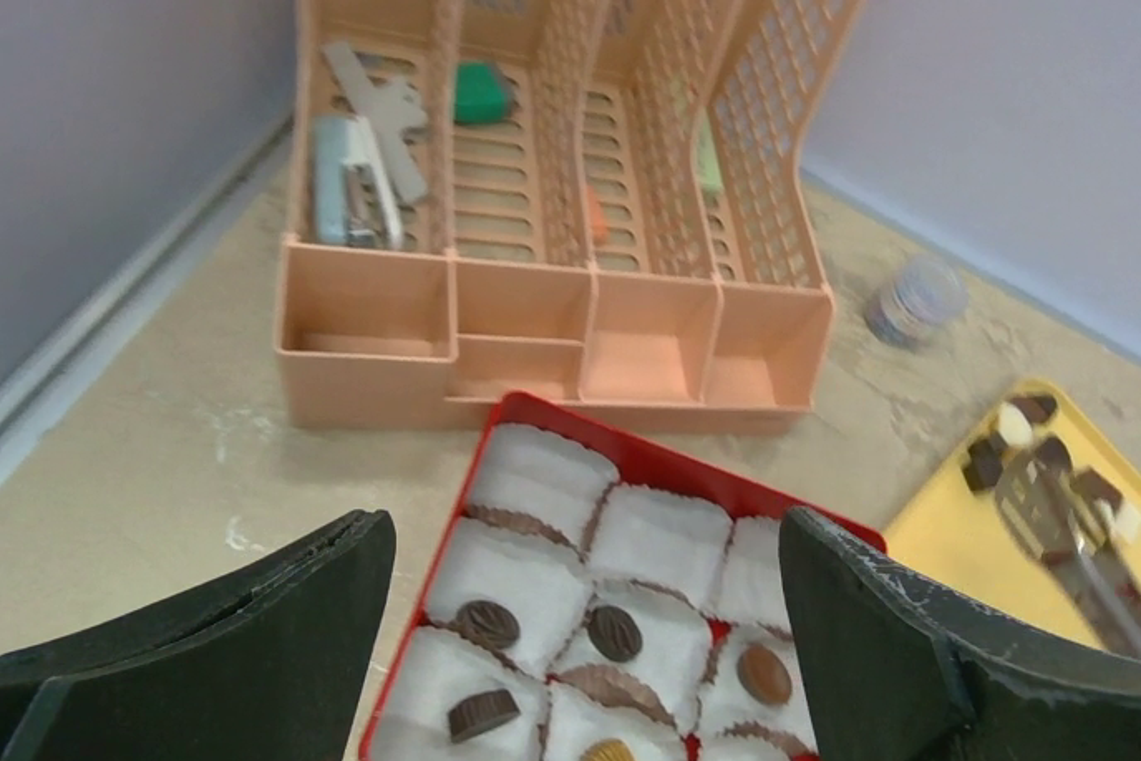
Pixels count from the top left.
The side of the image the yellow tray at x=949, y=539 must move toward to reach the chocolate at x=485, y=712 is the left.
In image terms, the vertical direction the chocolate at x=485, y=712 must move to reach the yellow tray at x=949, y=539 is up.
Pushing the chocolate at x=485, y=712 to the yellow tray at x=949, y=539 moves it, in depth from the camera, farther
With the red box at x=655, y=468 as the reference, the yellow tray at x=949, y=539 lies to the right in the picture.
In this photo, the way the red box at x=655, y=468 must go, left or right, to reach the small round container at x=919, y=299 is right.
